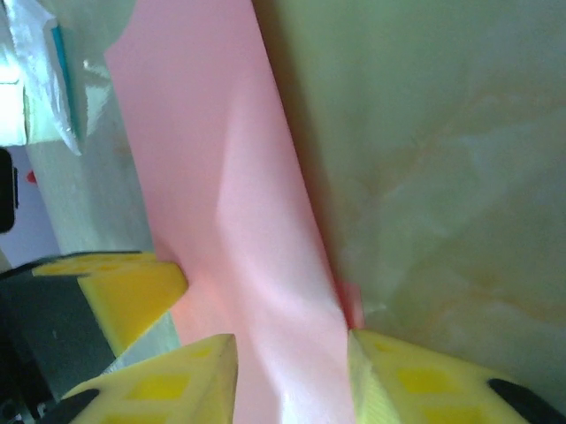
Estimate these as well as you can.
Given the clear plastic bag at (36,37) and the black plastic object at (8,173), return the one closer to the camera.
The black plastic object is nearer the lens.

